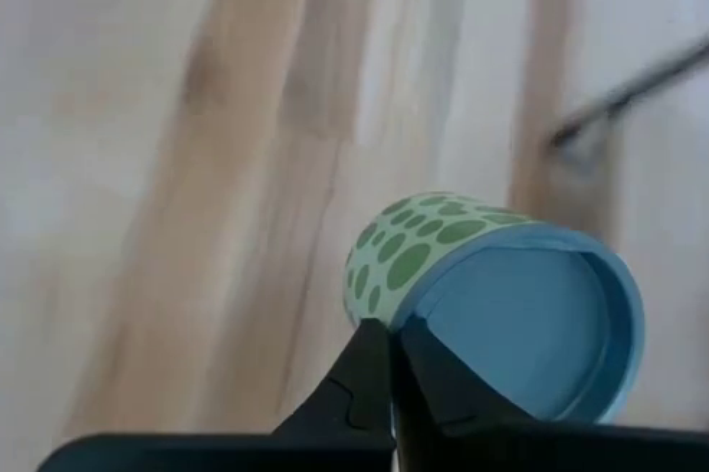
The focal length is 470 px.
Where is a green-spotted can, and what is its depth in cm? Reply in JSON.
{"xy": [521, 289], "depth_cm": 12.0}
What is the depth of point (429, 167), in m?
0.230
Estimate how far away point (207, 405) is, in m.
0.178
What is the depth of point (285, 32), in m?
0.215
